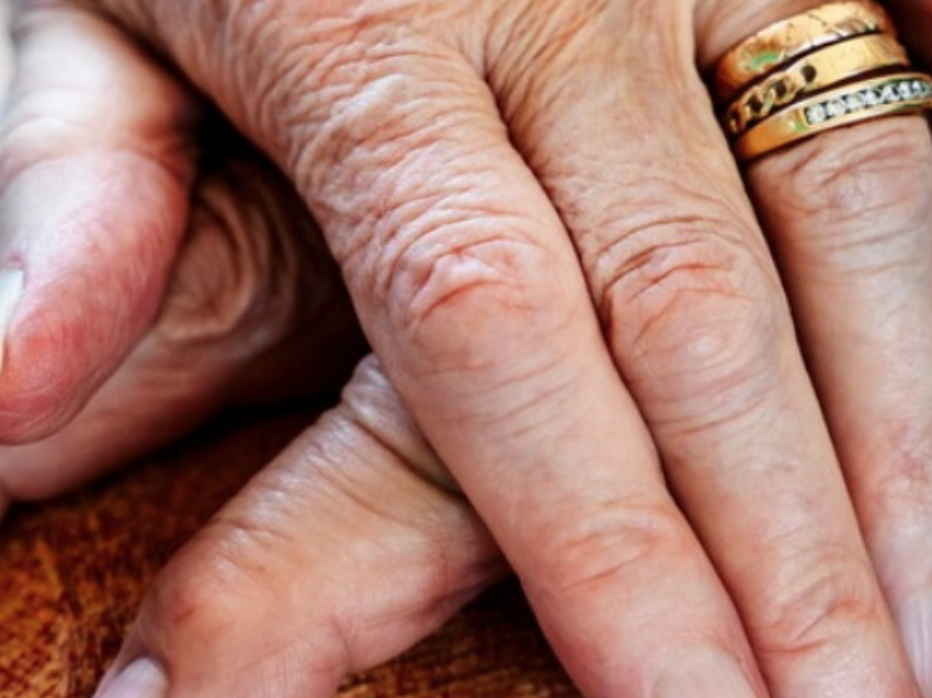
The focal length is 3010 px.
What's the depth to the stacked gold ring at <815, 79> (inches)? Round it.
It's roughly 12 inches from the lens.
